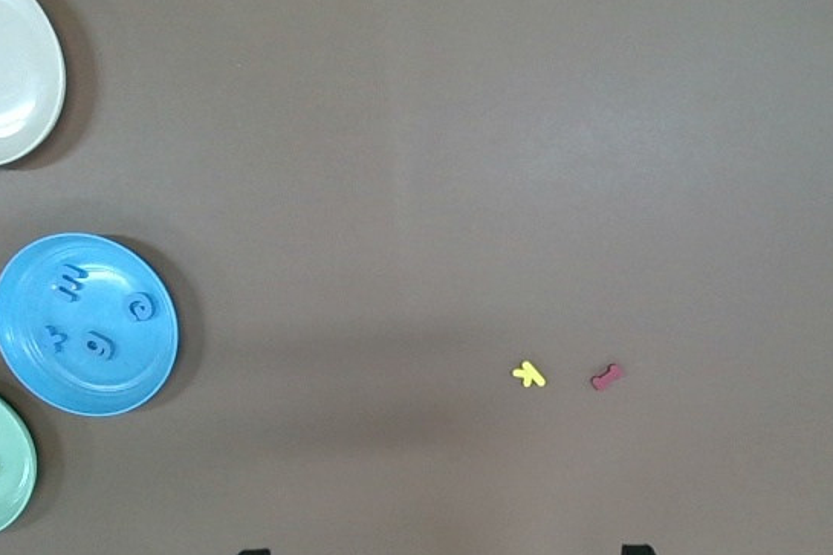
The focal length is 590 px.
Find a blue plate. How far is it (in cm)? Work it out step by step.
Position in the image: (83, 312)
Endpoints: (86, 234), (86, 415)
Size in the image = 415 - 234 = 181 px
Physical size ≈ 19.8 cm
Distance = focal length * physical size / size in the image = 590 * 19.8 / 181 = 64.5 cm
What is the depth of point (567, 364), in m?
0.650
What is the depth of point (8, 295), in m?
0.625
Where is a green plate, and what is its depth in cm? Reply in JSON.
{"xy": [16, 468], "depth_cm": 66.9}
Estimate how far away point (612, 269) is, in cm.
62.8
